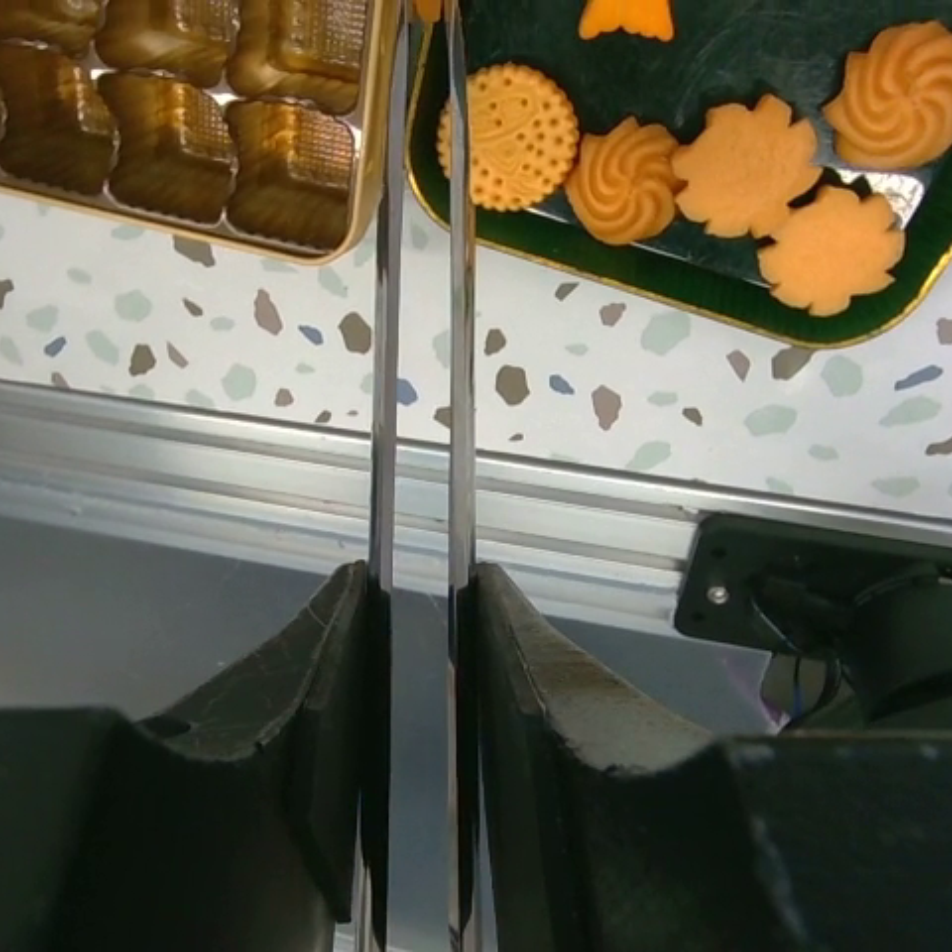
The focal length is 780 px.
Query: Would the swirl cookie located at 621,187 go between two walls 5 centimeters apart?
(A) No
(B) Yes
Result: (B) Yes
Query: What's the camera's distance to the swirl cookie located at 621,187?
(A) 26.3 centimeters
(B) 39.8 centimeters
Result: (A) 26.3 centimeters
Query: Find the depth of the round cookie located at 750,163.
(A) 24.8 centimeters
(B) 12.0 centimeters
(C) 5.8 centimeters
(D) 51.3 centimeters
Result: (A) 24.8 centimeters
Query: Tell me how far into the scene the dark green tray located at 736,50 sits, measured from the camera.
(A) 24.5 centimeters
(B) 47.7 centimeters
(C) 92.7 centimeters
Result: (A) 24.5 centimeters
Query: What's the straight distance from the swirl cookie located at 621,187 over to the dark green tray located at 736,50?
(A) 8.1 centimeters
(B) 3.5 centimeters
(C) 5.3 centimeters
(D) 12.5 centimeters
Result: (C) 5.3 centimeters
